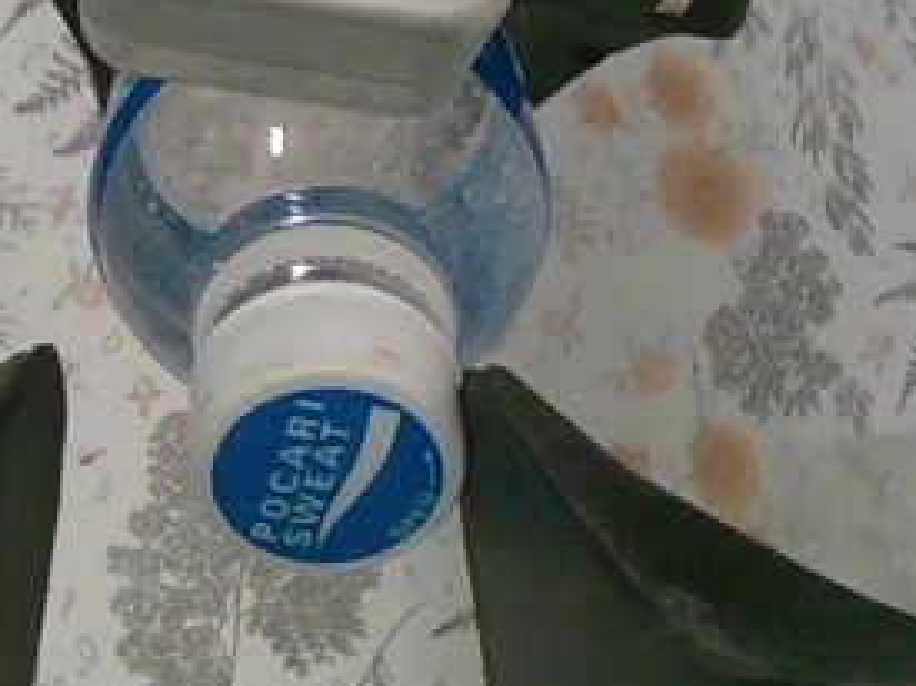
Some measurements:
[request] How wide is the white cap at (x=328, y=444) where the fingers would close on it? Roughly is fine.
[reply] 3 centimeters
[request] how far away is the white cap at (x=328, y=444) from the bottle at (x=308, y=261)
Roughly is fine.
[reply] 2 centimeters
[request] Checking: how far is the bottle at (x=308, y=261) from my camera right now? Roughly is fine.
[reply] 15 centimeters
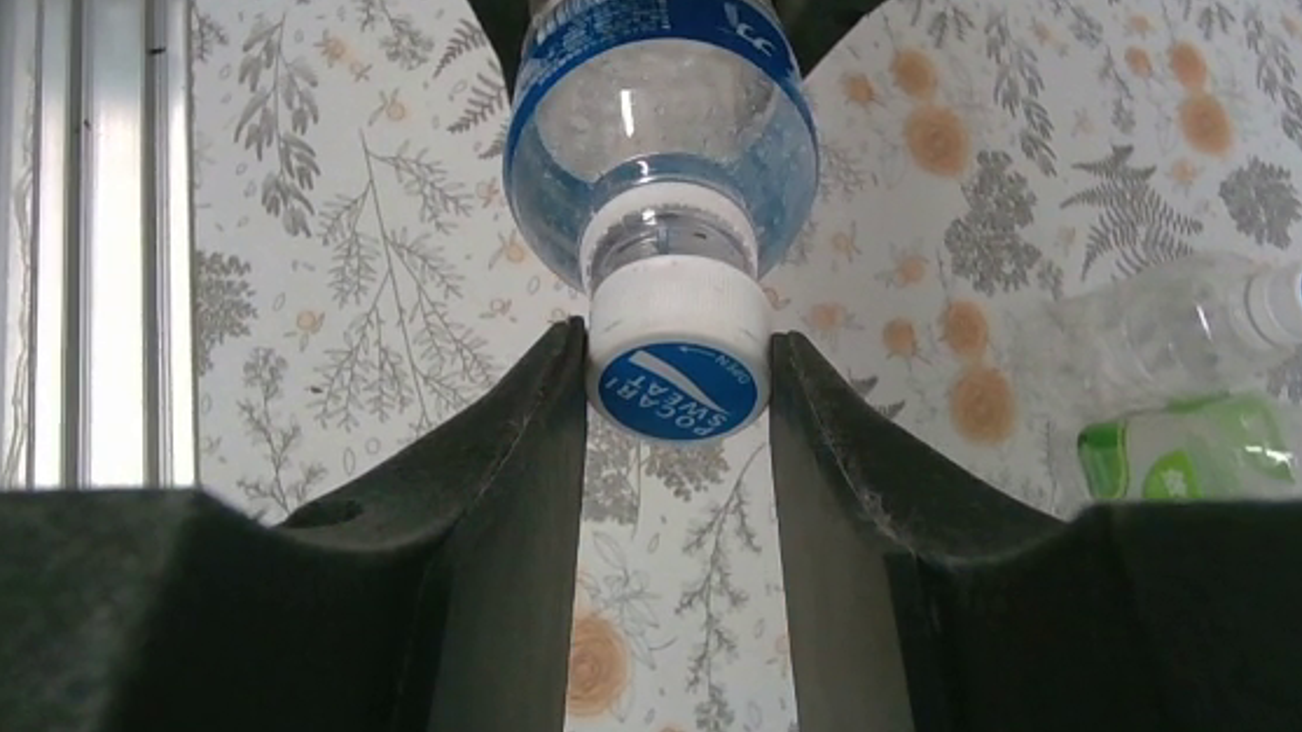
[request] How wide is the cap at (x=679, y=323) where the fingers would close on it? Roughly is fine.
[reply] 3 centimeters
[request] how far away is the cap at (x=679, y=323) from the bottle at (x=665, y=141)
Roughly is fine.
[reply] 5 centimeters
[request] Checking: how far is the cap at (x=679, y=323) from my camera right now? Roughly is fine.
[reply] 13 centimeters
